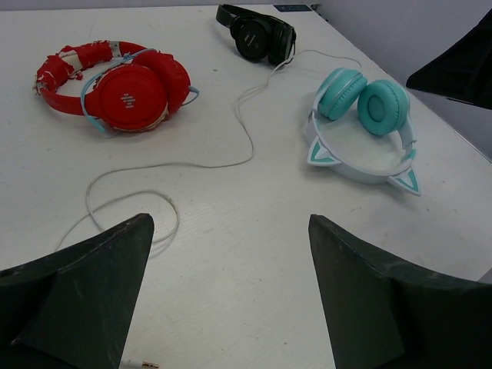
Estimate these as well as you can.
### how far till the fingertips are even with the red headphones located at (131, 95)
Approx. 0.228 m.

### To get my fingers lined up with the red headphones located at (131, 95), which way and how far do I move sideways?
Just about 0.125 m to the left.

